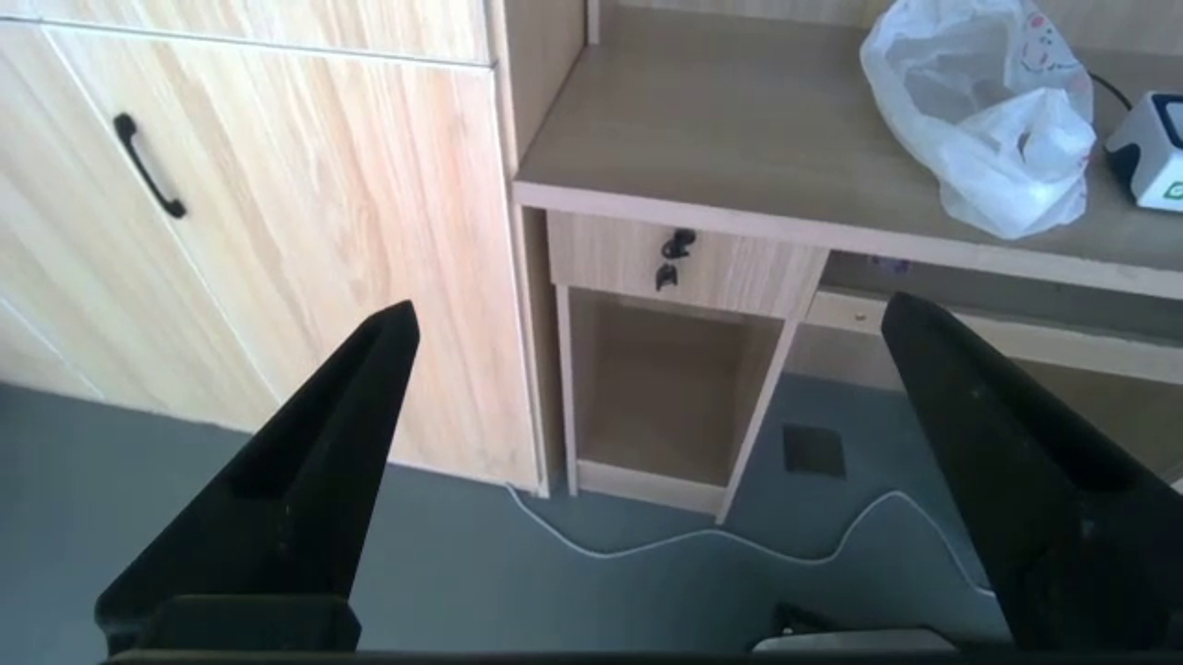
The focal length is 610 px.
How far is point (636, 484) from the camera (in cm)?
106.1
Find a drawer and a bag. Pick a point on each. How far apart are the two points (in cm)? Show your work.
Drawer: at (742, 274), depth: about 64.5 cm
Bag: at (975, 72), depth: about 69.1 cm
Gap across the image: about 36.8 cm
Depth gap = 69.1 - 64.5 = 4.6 cm
Straight-line distance = sqrt(gap across the image^2 + depth gap^2) = sqrt(36.8^2 + 4.6^2) = 37.1 cm
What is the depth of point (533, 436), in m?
0.931
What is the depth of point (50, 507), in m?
1.070
